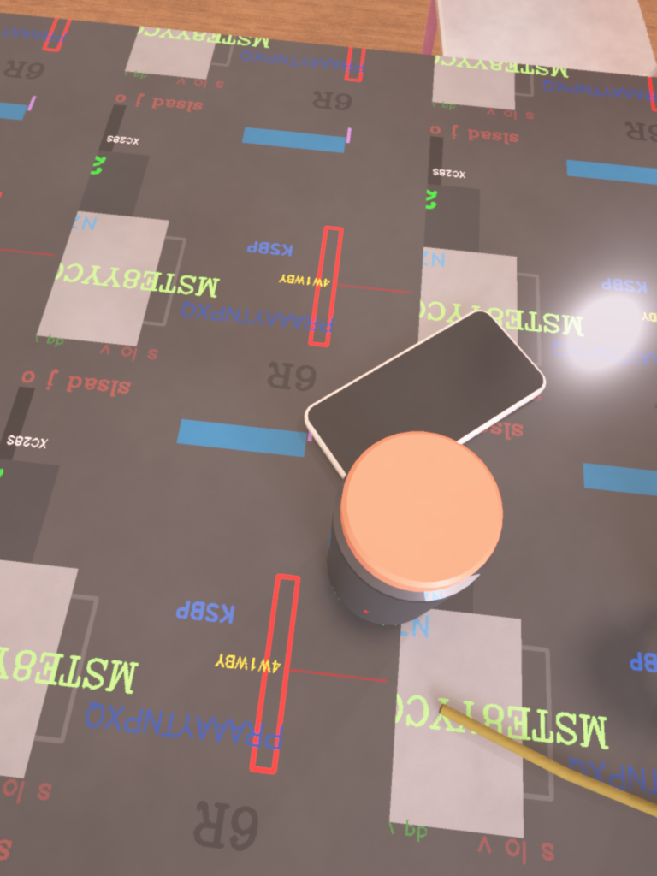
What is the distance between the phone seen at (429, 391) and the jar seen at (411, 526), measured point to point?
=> 18.4 centimetres
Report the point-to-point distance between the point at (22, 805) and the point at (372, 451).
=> 27.3 centimetres
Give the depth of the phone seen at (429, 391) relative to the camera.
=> 41.7 centimetres
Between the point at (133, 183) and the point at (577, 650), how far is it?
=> 46.9 centimetres
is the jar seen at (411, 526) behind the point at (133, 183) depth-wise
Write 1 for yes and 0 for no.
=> 0
